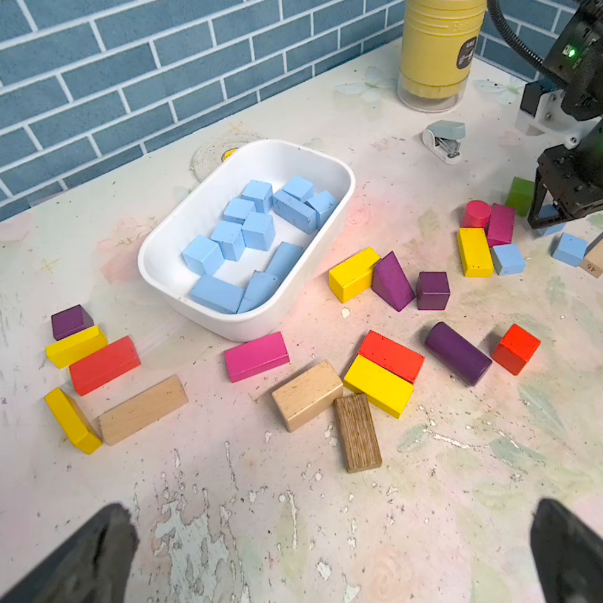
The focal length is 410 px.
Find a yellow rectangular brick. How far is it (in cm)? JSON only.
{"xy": [388, 391], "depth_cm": 37.1}
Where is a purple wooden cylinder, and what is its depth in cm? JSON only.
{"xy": [445, 341], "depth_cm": 38.5}
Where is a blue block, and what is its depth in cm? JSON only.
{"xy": [203, 257], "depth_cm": 44.5}
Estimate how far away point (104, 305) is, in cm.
45.0
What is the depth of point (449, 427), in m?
0.367
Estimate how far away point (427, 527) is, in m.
0.323
